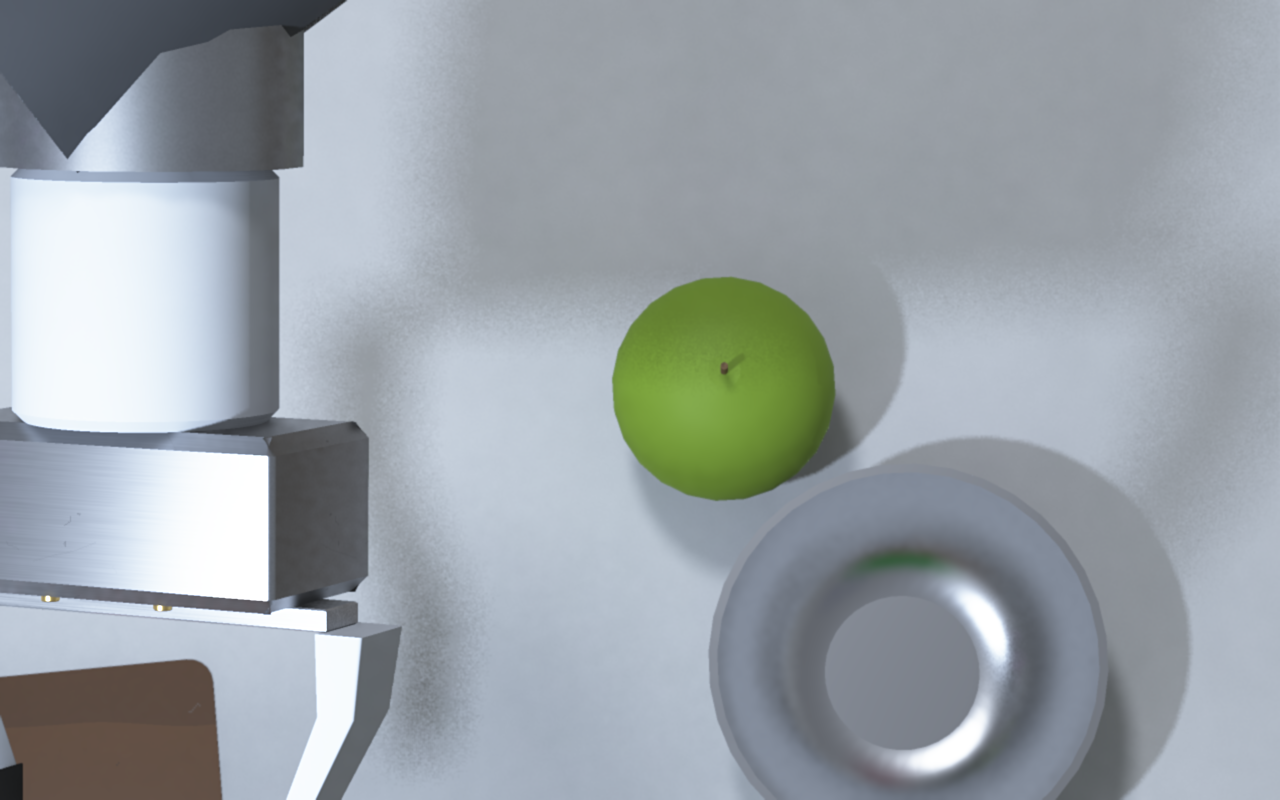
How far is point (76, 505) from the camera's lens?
3.343ft

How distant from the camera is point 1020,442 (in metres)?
1.392

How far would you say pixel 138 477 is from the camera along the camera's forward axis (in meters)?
1.011

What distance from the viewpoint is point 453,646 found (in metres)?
1.383

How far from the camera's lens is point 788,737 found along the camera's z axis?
4.472 ft

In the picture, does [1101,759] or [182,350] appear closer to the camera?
[182,350]

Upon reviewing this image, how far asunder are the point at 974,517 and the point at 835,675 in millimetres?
74

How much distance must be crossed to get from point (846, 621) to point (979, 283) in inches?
5.12

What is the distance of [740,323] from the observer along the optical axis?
1.331 meters

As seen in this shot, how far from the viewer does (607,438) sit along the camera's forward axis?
54.90 inches

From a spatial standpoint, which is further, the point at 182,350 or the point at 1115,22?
the point at 1115,22

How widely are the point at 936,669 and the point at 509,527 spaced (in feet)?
0.517

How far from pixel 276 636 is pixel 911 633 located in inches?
8.75

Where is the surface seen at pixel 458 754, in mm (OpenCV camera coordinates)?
(-63, 124, 1377)

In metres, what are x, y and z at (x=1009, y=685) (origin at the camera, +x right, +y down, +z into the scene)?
(0.128, 0.099, 1.372)

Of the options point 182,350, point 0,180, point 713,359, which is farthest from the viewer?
point 0,180

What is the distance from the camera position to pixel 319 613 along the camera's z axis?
1013 mm

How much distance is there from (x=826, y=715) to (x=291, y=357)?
0.747 ft

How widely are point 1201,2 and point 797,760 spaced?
0.310m

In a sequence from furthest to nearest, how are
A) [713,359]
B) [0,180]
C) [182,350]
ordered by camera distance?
[0,180]
[713,359]
[182,350]

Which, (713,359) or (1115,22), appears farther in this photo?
(1115,22)

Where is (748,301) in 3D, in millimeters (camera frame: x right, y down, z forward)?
(37, -33, 1338)

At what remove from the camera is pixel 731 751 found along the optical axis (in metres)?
1.330
